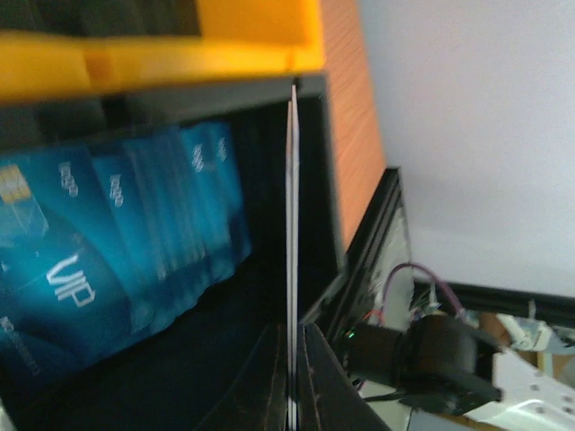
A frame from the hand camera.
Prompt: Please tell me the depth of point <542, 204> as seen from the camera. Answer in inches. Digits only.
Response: 20.4

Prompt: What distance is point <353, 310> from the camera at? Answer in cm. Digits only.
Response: 42.6

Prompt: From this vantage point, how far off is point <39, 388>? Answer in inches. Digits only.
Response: 5.4

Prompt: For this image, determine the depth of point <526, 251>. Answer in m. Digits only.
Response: 0.587

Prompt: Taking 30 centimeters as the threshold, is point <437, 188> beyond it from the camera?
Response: Yes

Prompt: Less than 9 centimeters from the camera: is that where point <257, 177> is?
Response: No

